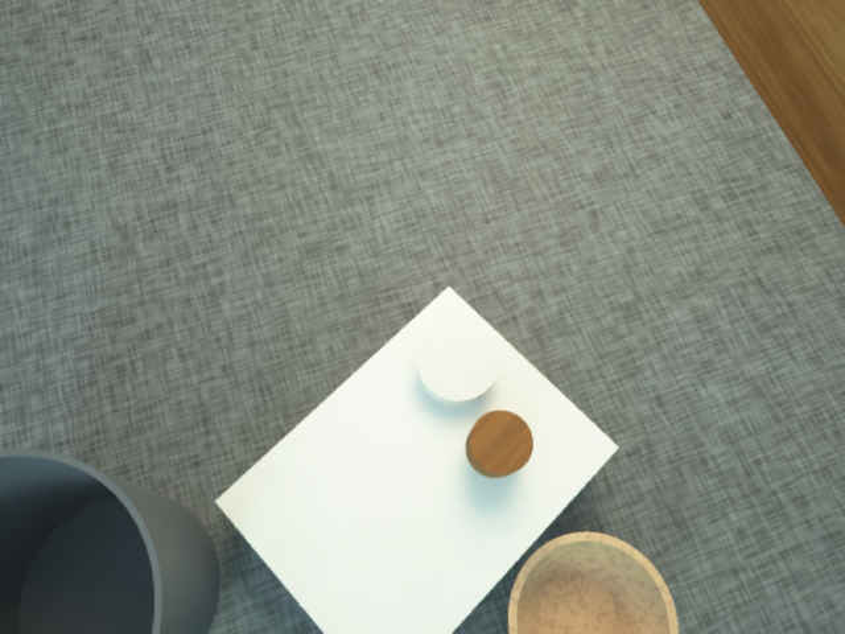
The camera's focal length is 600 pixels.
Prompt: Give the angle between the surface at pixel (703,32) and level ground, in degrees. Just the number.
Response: 0

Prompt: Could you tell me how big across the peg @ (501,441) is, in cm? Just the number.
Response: 3.2

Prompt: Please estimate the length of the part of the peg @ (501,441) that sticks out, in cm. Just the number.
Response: 2.9

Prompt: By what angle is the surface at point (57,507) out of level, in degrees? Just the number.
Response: 84

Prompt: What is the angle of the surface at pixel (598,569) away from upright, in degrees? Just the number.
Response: 36

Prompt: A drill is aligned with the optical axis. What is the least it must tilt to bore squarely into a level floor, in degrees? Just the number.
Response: 19

